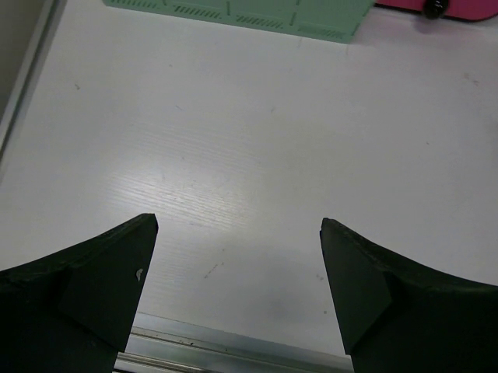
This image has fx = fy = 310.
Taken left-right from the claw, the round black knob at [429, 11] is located 23.3 centimeters right.
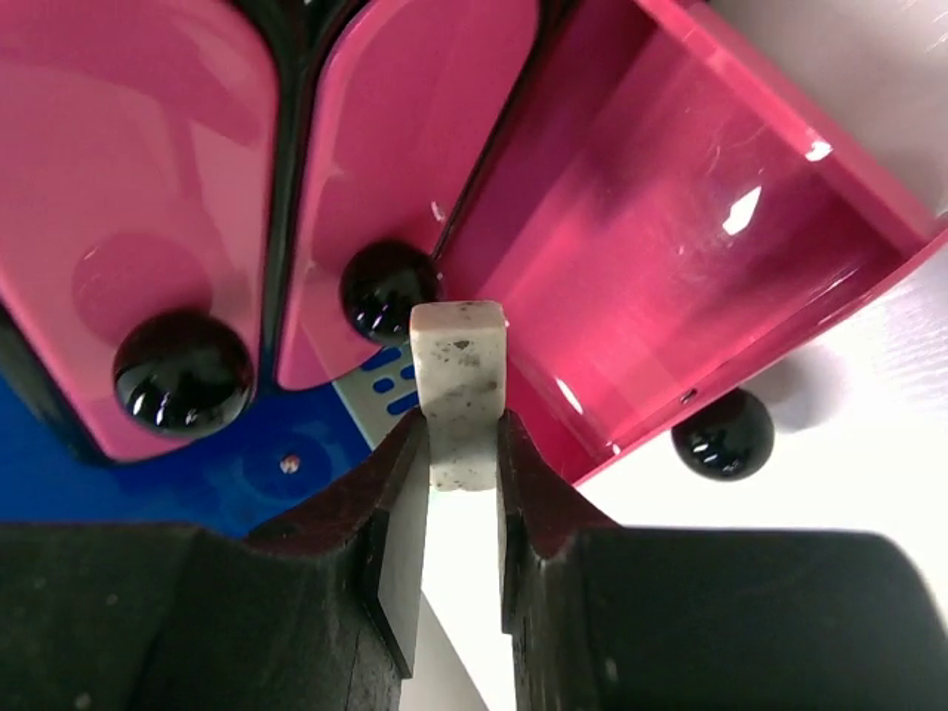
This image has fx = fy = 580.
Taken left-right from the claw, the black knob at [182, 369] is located 6.1 centimeters left.
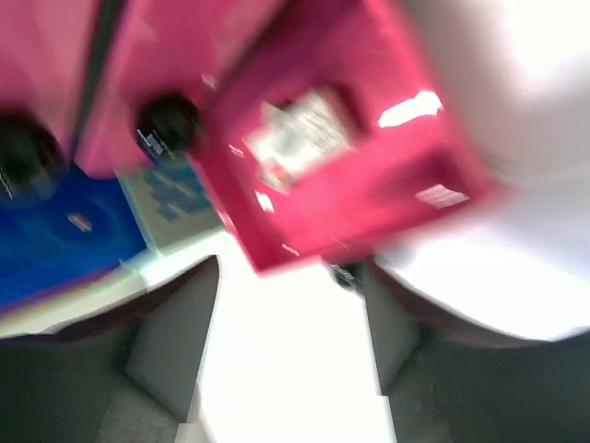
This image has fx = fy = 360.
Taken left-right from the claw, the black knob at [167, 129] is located 5.1 centimeters left.
